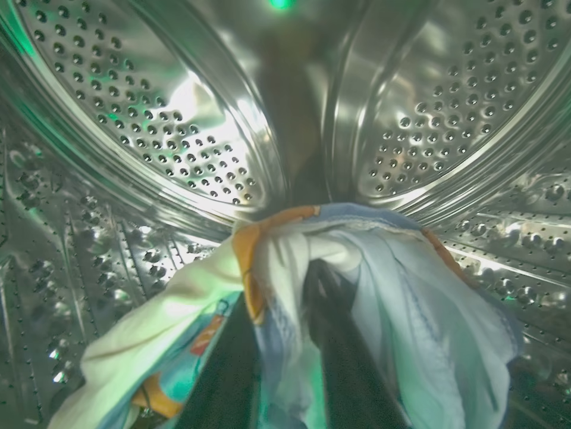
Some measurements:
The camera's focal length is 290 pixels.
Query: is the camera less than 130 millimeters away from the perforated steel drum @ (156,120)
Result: no
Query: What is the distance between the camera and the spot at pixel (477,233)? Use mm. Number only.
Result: 249
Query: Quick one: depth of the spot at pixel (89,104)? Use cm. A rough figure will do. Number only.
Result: 26
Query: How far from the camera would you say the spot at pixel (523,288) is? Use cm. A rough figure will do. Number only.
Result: 20
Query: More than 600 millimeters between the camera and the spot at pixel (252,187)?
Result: no
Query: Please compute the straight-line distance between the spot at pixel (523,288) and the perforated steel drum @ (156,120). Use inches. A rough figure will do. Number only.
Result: 13
